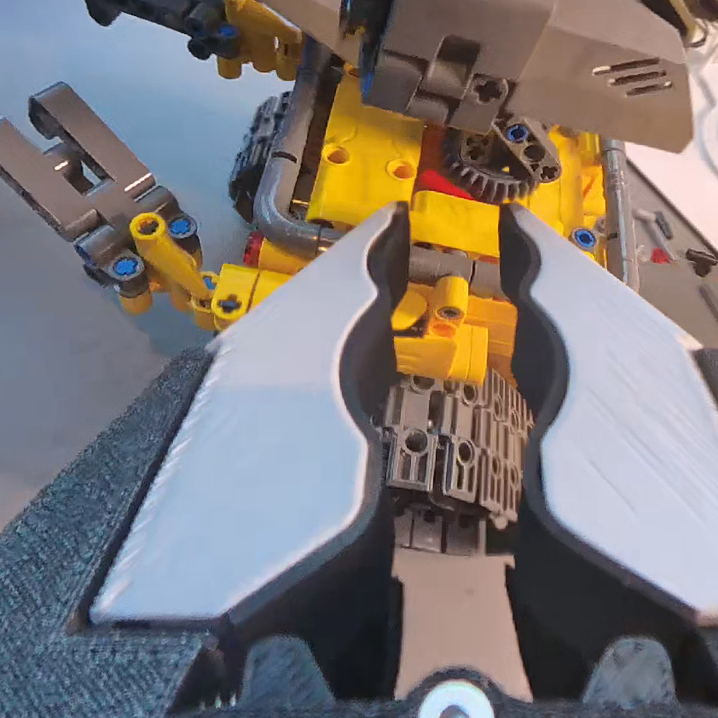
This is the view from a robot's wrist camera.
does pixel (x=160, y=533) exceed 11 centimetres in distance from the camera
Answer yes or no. No
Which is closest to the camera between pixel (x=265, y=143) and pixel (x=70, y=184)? Pixel (x=70, y=184)
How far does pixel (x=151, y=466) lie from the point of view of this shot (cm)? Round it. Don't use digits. Eight centimetres
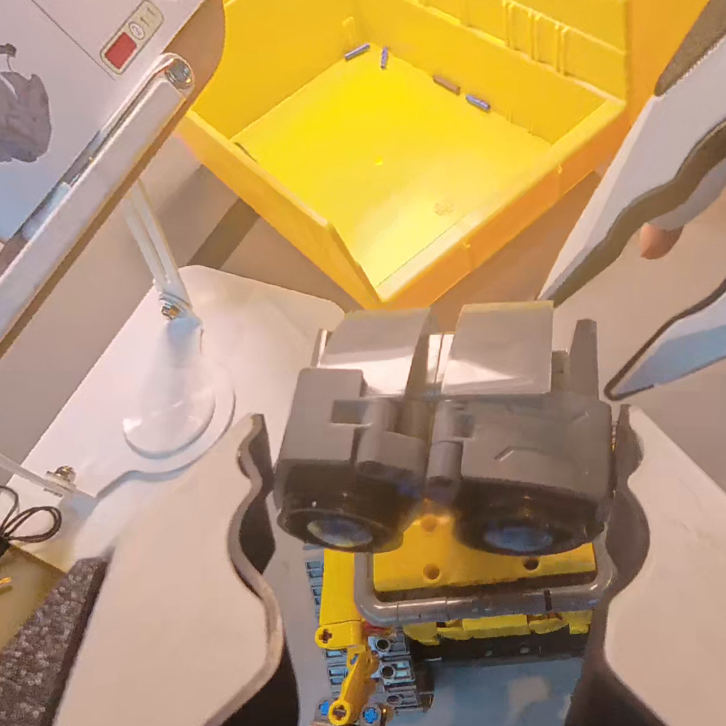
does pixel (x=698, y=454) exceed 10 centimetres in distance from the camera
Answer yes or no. Yes
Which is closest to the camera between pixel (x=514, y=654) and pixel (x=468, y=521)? Pixel (x=468, y=521)
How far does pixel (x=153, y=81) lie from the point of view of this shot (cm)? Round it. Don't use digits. Twenty-eight centimetres
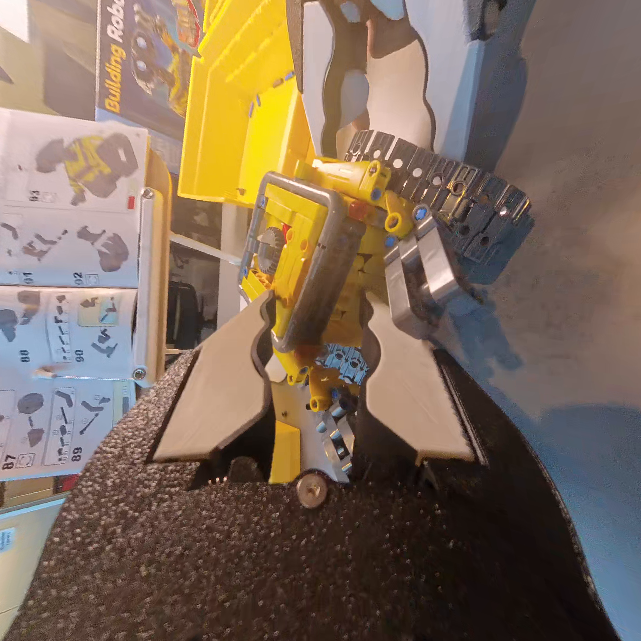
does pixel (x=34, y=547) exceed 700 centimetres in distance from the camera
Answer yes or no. No
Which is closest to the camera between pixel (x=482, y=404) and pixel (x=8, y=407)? Pixel (x=482, y=404)
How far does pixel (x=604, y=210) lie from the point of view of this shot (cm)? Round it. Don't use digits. Thirteen centimetres
